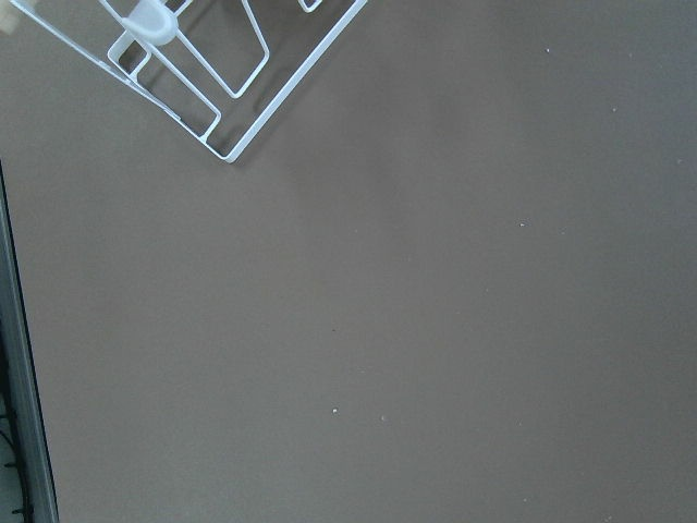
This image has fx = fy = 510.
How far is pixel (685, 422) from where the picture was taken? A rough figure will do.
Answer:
Approximately 372 millimetres.
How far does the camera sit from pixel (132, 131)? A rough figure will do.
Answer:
Approximately 413 millimetres.
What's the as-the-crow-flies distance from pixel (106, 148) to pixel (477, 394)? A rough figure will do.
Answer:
Approximately 356 millimetres.
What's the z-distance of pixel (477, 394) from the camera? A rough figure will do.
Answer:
Approximately 387 millimetres.
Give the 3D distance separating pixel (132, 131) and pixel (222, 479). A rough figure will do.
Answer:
Approximately 292 millimetres.
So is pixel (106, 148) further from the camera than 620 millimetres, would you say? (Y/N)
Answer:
N.
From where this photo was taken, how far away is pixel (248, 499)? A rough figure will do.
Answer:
Approximately 405 millimetres.
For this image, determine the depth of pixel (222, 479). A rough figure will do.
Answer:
Approximately 407 millimetres.
